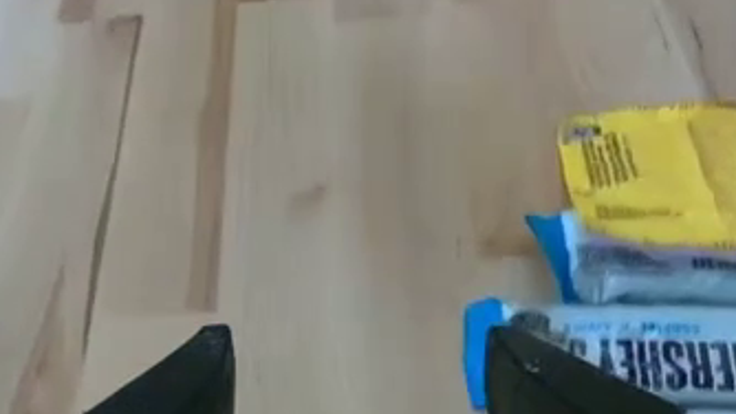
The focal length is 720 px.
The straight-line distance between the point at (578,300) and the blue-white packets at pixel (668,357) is 29 millimeters.
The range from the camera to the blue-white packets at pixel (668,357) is 207 millimeters.
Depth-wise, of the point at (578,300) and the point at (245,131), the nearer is the point at (578,300).
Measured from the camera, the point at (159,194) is 263 millimeters away.
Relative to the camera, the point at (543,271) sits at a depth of 237 millimeters.
